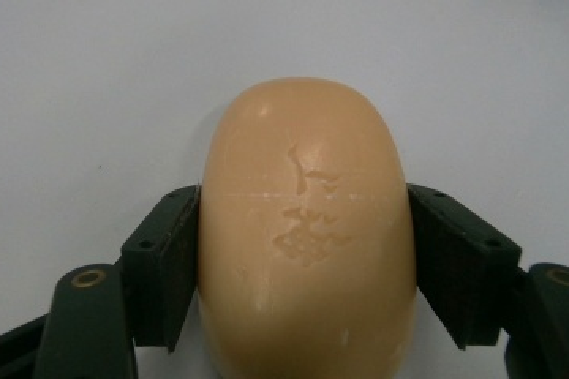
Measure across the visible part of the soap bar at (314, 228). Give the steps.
Physical size ≈ 4.9 cm
Edges: (199, 228), (411, 228)
Size in pixels = 411 - 199 = 212 px
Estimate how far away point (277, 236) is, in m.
0.071
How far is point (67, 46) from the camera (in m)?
0.134
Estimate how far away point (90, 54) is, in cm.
13.2
